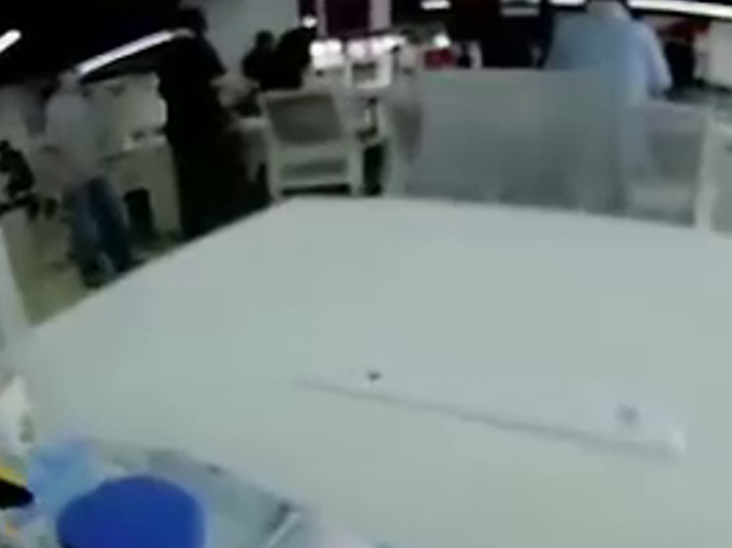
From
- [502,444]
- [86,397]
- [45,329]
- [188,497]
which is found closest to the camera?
[188,497]

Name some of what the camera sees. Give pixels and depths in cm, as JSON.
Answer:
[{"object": "blue disc", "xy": [141, 532], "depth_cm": 29.5}, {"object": "white power strip", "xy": [485, 408], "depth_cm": 40.0}]

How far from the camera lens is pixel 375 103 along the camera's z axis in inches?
132.56

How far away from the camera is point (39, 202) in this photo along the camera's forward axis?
4.938 m

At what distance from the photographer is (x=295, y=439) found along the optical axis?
39.1 cm

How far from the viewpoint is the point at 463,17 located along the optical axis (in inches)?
125.34

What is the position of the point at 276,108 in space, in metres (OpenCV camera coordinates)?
(-0.439, -0.820, 2.762)

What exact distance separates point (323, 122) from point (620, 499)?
102.86 inches

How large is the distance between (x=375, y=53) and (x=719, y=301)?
324.7 cm

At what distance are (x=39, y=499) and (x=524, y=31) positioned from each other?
3.298m

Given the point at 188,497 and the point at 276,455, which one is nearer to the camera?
the point at 188,497

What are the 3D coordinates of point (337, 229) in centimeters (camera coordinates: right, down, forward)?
(-4.4, -6.9, 89.7)

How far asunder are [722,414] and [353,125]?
252.0cm

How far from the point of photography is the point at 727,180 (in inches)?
92.40

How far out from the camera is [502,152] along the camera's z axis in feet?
3.911

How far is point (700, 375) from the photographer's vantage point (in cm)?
41.2

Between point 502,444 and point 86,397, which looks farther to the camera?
point 86,397

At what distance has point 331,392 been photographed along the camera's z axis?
44.6 cm
